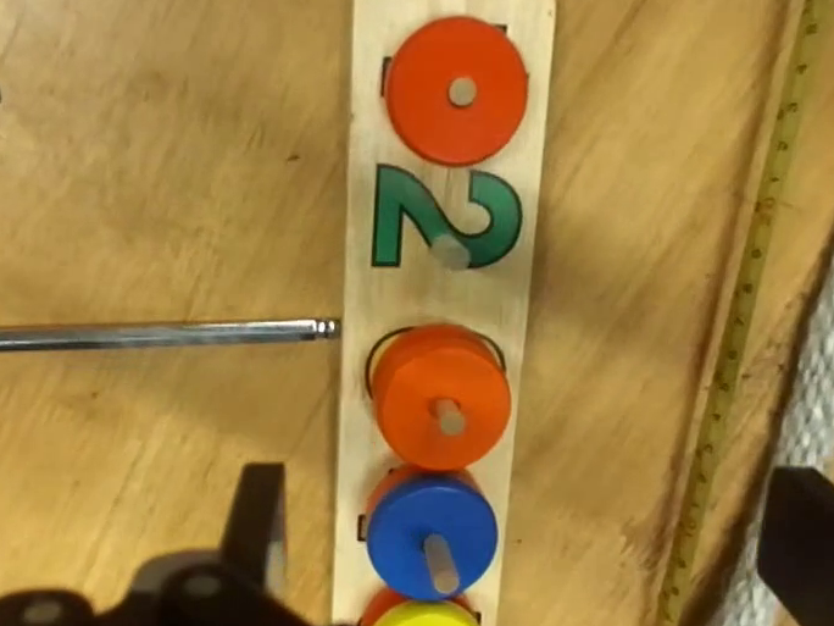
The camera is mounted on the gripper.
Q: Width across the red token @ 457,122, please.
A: Best guess: 3.7cm.
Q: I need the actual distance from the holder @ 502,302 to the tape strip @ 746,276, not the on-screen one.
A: My estimate is 7.0cm.
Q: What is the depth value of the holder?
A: The camera is 25.6cm from the holder.
